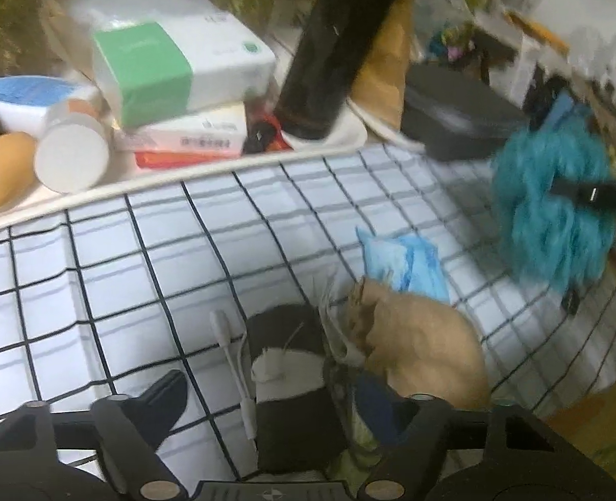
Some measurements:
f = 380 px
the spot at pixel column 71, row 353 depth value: 18.1 centimetres
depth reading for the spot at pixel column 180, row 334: 21.4 centimetres
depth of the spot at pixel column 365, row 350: 20.5 centimetres
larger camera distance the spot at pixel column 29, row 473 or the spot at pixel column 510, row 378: The spot at pixel column 510, row 378
